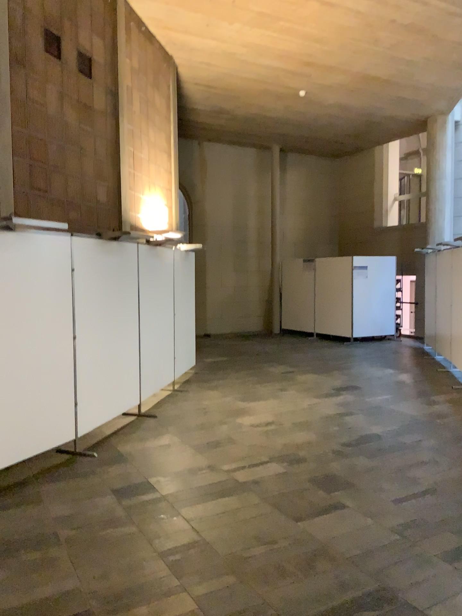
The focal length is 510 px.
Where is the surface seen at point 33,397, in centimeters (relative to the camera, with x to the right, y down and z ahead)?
(-158, 77, 412)

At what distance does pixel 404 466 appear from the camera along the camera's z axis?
4055 mm

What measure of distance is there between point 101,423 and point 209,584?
8.59 ft

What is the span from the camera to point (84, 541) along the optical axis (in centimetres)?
299

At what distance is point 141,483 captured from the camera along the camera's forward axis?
3.76 m

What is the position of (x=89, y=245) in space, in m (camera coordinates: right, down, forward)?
(-1.31, -0.52, 4.74)

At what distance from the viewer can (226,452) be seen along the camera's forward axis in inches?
172

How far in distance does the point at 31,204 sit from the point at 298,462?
3119mm

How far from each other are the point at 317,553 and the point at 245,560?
0.41m

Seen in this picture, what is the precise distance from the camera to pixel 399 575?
2.67 meters

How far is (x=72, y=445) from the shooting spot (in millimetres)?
4492

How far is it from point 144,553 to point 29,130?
346 cm

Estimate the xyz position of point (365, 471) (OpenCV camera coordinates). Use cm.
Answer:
(105, 132, 396)

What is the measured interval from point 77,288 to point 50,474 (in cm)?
157

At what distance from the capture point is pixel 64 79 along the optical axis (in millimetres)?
4891

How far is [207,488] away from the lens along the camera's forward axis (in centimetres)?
367

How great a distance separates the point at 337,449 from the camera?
4.41 metres
